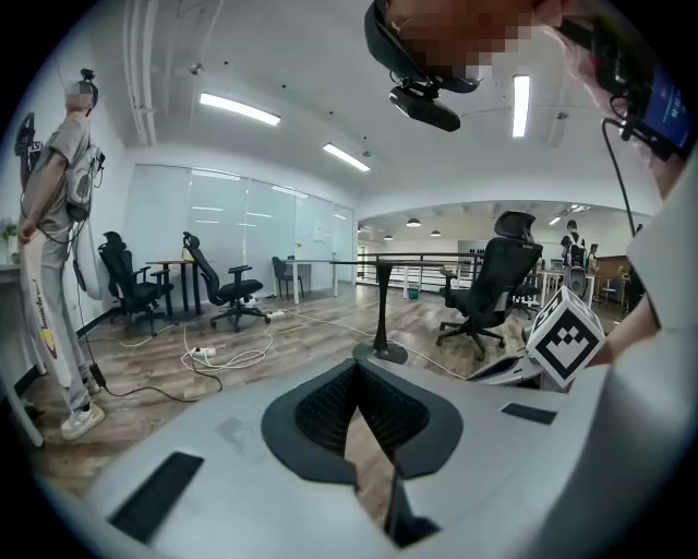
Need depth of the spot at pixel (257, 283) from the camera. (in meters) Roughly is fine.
1.66 meters
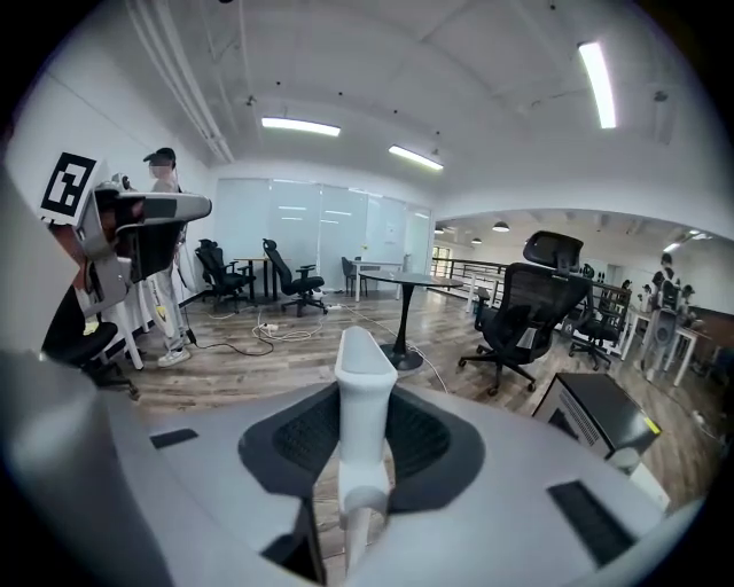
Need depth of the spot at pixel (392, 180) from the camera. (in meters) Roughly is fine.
3.75 meters
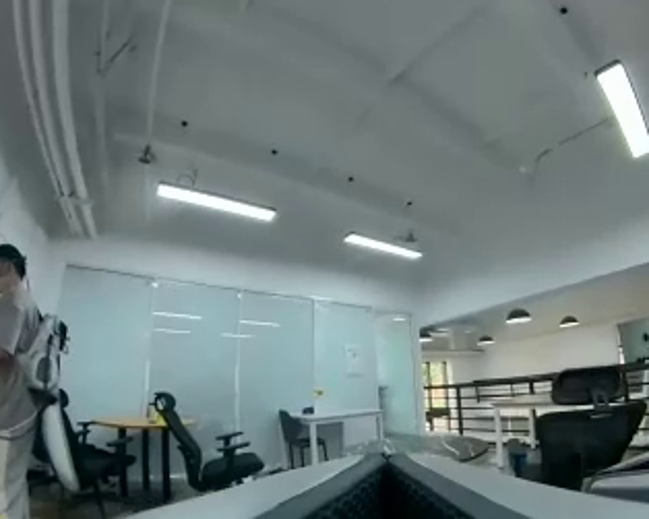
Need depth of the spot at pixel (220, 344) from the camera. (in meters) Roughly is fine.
3.72 meters
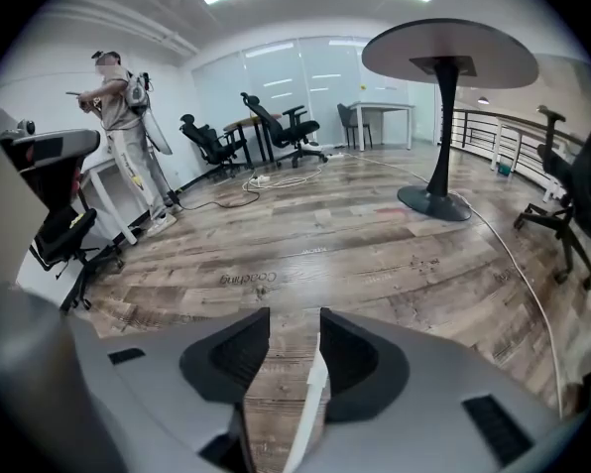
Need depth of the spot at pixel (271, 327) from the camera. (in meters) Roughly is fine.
0.33 meters
